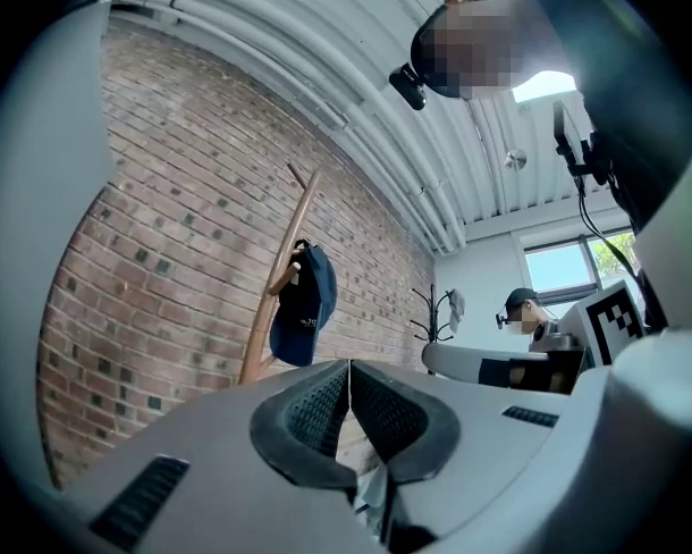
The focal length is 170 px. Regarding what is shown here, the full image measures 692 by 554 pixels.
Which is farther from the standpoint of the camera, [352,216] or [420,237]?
[420,237]

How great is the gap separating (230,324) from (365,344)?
0.730 meters

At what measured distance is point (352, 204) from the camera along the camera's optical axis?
43.12 inches

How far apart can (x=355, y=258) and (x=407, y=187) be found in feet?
2.864

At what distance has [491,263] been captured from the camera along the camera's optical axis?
5.764ft

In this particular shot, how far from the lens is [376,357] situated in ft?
3.377

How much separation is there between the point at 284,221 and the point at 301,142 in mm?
575

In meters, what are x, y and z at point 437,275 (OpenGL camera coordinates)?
(1.285, 0.025, -2.243)

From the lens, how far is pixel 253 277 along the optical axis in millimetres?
583

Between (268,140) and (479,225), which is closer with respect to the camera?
(268,140)

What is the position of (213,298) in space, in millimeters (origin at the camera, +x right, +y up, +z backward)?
(-429, -68, -476)

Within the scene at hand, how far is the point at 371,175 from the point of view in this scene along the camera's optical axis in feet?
4.455

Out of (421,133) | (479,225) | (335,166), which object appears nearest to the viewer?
(335,166)

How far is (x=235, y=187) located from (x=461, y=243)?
2264 millimetres

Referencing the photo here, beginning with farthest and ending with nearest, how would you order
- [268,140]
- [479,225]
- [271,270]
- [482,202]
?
[479,225], [482,202], [268,140], [271,270]

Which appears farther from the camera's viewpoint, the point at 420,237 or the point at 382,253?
the point at 420,237

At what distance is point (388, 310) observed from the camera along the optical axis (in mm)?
1207

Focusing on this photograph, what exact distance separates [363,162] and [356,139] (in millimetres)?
251

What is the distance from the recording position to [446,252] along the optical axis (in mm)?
2141

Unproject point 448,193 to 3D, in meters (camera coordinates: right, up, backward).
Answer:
(1.203, 0.985, -1.722)

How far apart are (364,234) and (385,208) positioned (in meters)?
0.511

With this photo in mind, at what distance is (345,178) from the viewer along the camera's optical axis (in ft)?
3.593

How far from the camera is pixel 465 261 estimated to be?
201.1 centimetres
